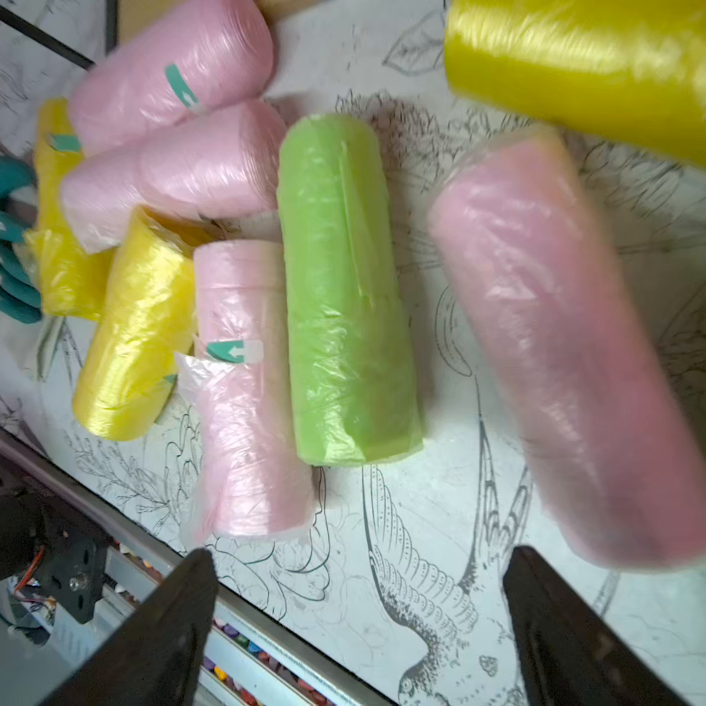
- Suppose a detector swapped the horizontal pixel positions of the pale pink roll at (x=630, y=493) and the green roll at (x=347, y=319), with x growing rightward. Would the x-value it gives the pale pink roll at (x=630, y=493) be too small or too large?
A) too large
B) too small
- B
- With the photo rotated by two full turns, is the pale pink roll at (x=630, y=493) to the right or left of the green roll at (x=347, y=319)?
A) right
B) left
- A
